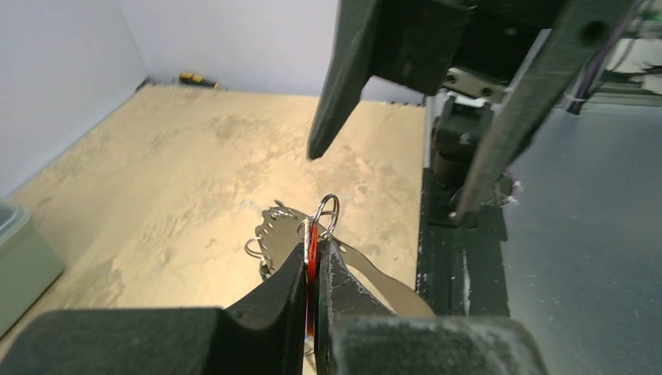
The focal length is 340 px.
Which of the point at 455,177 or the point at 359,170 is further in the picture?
the point at 359,170

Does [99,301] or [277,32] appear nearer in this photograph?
[99,301]

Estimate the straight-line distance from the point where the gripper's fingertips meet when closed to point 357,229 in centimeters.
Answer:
36.9

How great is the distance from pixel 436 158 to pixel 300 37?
43.2cm

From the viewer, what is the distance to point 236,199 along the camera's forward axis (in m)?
0.57

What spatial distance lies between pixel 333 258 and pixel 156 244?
473mm

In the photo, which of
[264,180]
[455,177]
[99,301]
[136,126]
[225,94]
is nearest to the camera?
[99,301]

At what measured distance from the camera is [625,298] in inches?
16.34

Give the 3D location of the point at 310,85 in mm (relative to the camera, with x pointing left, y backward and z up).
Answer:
(61, -828, 254)

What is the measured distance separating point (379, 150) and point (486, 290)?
0.31 meters

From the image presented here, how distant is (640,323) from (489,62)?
1.369ft

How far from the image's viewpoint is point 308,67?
2.611ft

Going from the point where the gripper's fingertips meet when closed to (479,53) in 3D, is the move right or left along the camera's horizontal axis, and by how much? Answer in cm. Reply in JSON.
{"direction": "right", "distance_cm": 8.5}

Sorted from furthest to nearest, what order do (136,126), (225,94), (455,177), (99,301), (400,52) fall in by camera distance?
(225,94) → (136,126) → (455,177) → (99,301) → (400,52)

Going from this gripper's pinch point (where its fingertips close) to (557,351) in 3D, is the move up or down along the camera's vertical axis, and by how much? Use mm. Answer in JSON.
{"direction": "down", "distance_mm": 159}

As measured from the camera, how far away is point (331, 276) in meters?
0.10

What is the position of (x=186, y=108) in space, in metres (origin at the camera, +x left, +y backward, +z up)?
(0.345, -0.776, 0.185)

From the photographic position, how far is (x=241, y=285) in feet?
1.49

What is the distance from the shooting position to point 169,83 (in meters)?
0.91

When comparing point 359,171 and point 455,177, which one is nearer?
point 455,177

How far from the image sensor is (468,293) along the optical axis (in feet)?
1.40

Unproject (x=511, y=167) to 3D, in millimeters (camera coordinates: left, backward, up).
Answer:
(-309, -587, 37)

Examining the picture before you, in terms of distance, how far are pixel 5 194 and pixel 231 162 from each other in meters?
0.40

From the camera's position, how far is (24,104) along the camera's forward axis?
623mm

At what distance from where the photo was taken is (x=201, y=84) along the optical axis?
2.877 feet

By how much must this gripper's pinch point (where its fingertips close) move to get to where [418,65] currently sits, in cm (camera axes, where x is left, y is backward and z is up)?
(-5.3, -3.3, 9.1)

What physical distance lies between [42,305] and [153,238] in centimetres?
15.2
